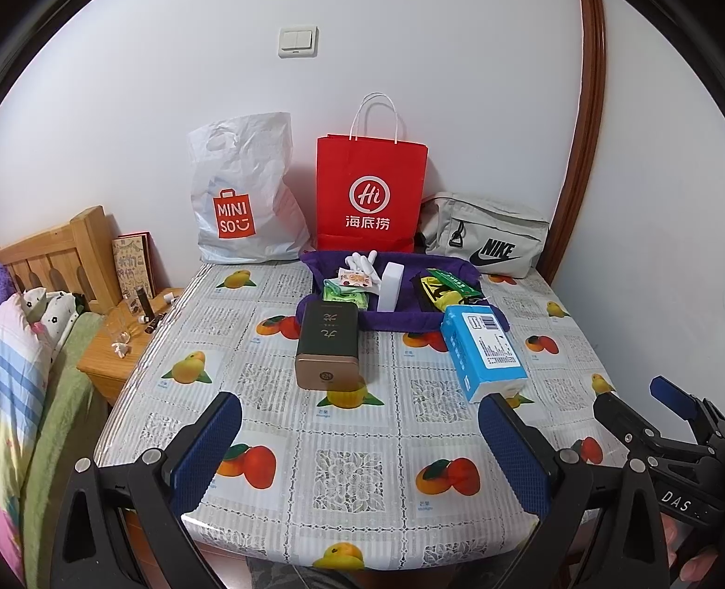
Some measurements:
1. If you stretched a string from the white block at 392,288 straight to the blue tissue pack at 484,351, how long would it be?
18.2 centimeters
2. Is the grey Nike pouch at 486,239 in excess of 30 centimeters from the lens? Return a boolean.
true
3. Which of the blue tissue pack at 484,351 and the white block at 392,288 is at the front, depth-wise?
the blue tissue pack
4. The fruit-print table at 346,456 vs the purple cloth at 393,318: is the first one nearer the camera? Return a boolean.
true
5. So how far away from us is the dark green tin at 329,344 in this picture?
36.3 centimeters
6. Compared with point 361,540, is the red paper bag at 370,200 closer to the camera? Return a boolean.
false
